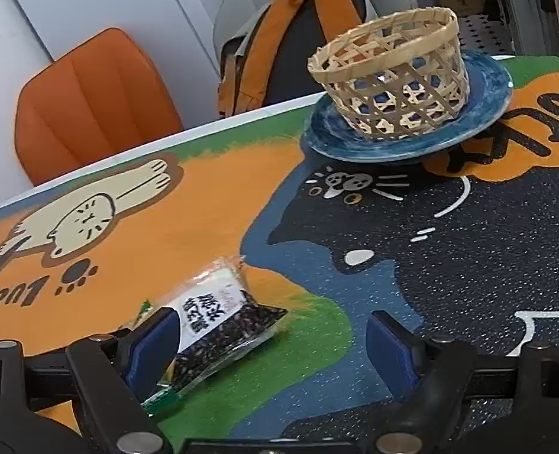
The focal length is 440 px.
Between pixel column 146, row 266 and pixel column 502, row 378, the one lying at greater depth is pixel column 146, row 266.
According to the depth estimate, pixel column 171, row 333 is 12.6 cm from the camera.
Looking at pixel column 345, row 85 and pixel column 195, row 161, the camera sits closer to pixel column 345, row 85.
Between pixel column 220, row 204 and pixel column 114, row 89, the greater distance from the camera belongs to pixel column 114, row 89.
